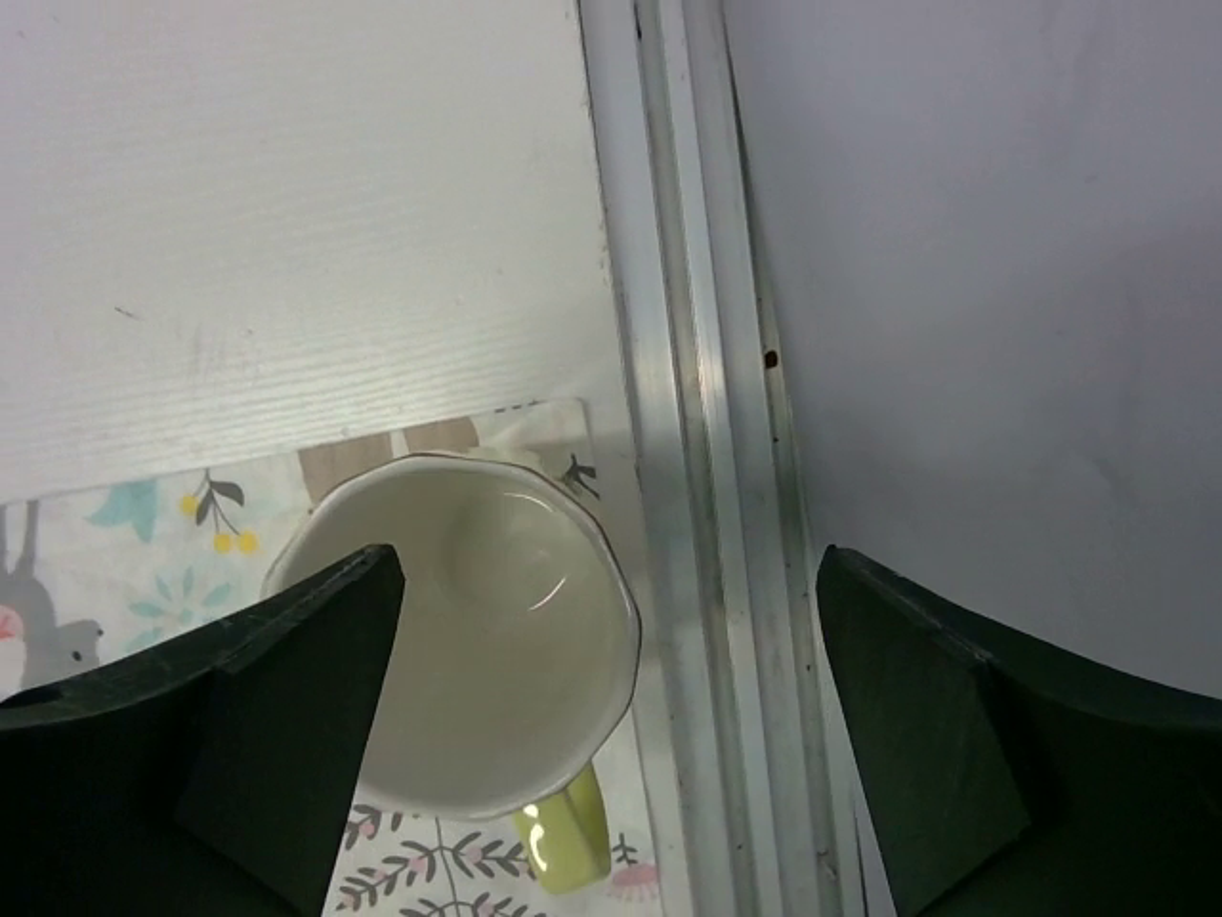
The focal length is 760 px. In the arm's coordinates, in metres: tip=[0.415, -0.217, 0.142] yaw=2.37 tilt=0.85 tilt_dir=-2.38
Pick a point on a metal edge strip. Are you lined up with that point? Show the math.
Metal edge strip: at (676, 461)
Spot straight below the gripper: (597, 510)
Offset right in the picture ≈ 0.029 m
Offset up in the picture ≈ 0.018 m
Picture right, in the arm's axes = (cos(yaw), sin(yaw)) = (cos(2.37), sin(2.37)) = (-0.717, 0.697)
Picture up, in the arm's axes = (-sin(yaw), cos(yaw)) = (-0.697, -0.717)
Move = offset right × picture right + offset up × picture up = 0.029 × (-0.717, 0.697) + 0.018 × (-0.697, -0.717) = (-0.033, 0.007) m
Target = tip + move = (0.415, -0.217) + (-0.033, 0.007) = (0.382, -0.210) m
Distance to move = √((-0.033)² + 0.007²) = 0.034 m
Lined up (within 0.02 m)? 0.034 ≥ 0.02, so no
